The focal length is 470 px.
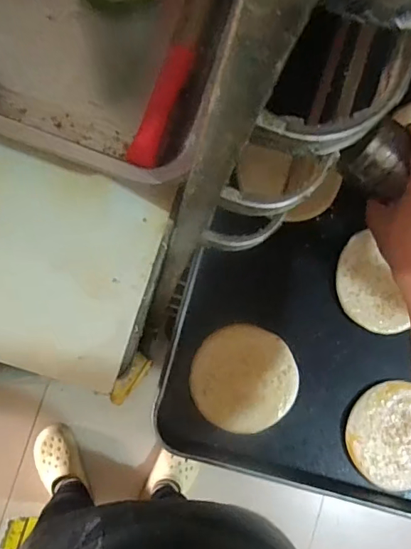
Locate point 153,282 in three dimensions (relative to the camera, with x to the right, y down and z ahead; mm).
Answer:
(-45, 11, 407)

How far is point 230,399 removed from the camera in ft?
1.646

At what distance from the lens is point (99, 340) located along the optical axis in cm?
38.3

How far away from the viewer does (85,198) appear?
1.346 ft

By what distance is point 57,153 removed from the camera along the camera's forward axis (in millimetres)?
361

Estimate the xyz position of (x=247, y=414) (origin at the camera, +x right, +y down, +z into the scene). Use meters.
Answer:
(0.047, 0.158, 0.499)

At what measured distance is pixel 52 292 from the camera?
395 mm

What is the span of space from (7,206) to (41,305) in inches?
3.45

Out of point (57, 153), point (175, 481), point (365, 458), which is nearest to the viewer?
point (57, 153)

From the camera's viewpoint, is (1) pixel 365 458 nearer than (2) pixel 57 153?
No

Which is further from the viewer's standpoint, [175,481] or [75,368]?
[175,481]

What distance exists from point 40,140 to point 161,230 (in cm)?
11.5

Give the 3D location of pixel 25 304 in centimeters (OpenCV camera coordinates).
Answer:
(-15.2, 2.8, 38.7)

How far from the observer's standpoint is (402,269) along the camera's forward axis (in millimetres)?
427

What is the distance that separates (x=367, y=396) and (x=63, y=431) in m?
0.835

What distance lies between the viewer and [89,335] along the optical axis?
384 millimetres

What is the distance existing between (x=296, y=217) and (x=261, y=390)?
201 mm

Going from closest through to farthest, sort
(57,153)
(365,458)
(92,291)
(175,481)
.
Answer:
1. (57,153)
2. (92,291)
3. (365,458)
4. (175,481)

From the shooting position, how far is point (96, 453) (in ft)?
3.707

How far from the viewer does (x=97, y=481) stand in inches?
43.99

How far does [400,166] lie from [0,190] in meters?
0.357

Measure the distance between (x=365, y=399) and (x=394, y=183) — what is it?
0.235 m
